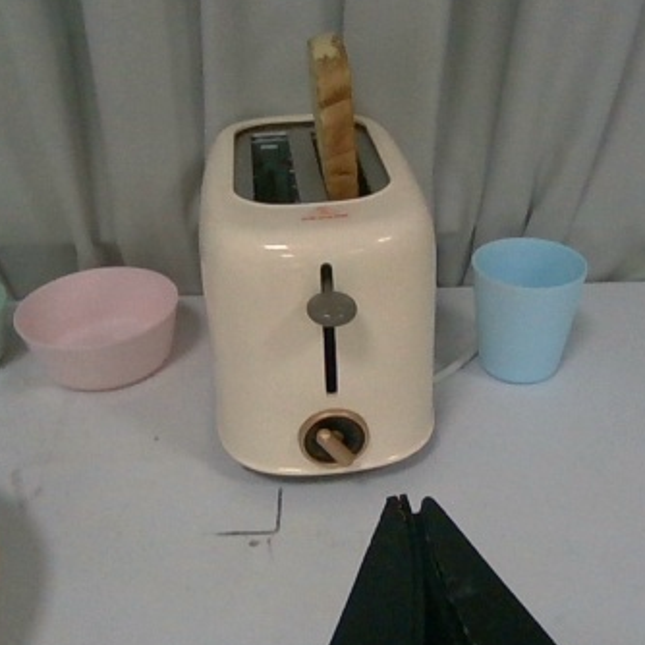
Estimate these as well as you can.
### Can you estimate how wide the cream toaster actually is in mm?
Roughly 123 mm

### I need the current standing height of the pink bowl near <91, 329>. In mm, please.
Roughly 42 mm

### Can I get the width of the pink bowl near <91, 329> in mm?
Roughly 116 mm

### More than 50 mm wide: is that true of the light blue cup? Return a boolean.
True

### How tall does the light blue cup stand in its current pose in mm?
Roughly 81 mm

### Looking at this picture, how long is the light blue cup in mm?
Roughly 105 mm

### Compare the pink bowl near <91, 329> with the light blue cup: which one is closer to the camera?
The light blue cup

